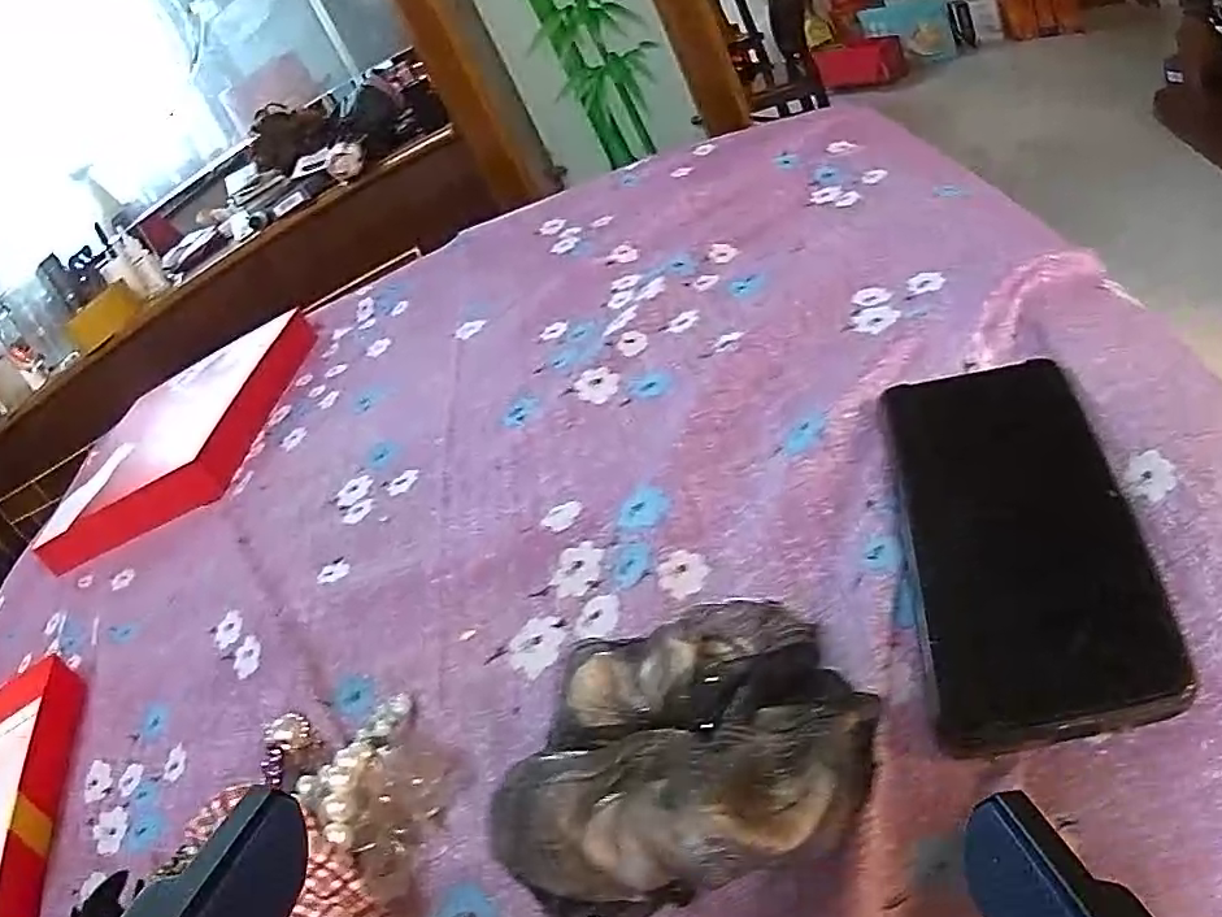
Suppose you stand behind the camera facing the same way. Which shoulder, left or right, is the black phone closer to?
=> Right
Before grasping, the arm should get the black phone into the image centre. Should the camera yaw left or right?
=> Right
